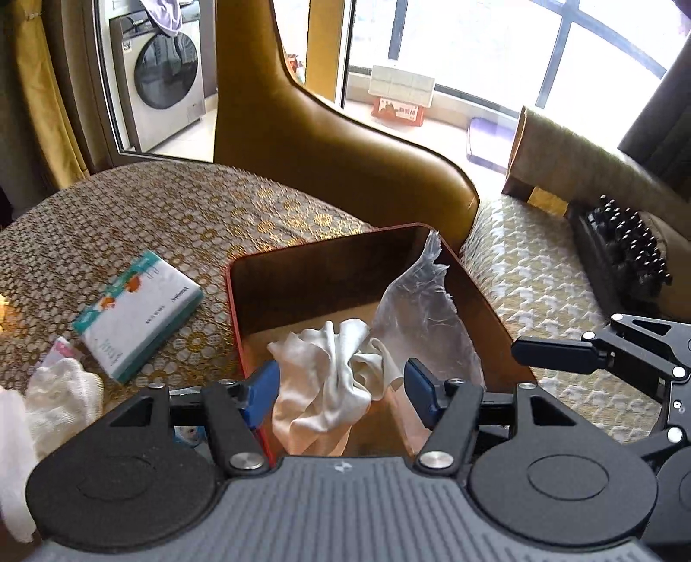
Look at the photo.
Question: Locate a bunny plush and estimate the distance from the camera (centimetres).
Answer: Not visible.

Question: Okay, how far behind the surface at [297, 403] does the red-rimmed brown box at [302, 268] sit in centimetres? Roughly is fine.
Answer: 6

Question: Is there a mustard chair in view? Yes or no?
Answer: Yes.

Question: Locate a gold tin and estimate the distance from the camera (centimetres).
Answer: No gold tin in this image.

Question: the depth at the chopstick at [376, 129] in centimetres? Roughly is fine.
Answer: Not in the image.

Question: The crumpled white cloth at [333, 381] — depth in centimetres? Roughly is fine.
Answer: 20

